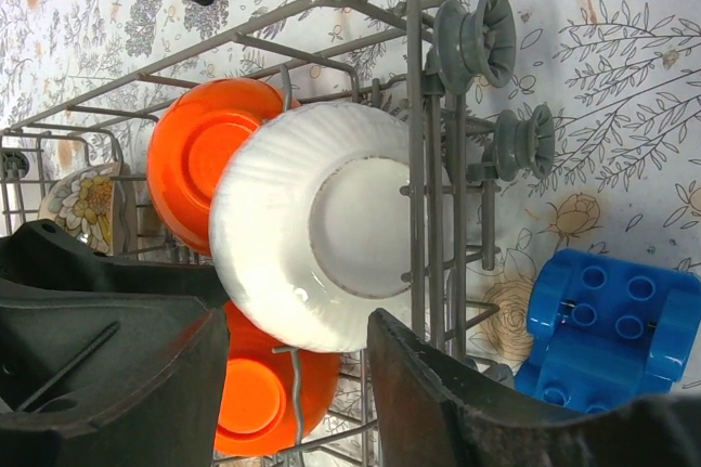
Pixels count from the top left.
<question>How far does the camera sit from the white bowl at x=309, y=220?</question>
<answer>0.179 m</answer>
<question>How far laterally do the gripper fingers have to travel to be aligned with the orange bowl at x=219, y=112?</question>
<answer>0.039 m left</answer>
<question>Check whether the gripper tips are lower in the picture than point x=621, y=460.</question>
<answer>no</answer>
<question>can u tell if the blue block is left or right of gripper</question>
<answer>right</answer>
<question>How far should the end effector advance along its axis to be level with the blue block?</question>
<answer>0.022 m</answer>
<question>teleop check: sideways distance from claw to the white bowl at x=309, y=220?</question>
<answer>0.005 m right</answer>
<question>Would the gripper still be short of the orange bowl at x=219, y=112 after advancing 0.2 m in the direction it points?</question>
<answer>no</answer>
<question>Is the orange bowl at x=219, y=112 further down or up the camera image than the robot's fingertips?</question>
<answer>up</answer>
